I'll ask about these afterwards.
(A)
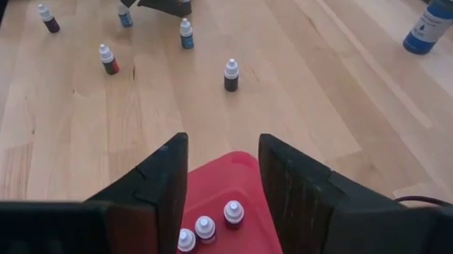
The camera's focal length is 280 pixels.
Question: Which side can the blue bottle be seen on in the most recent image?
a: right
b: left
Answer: a

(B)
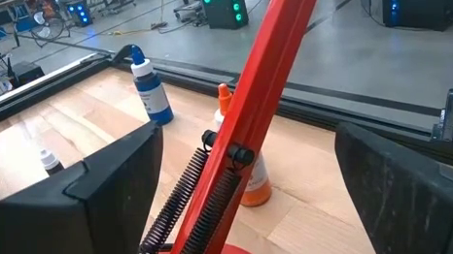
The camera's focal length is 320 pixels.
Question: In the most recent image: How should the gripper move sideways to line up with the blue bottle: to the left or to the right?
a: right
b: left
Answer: b

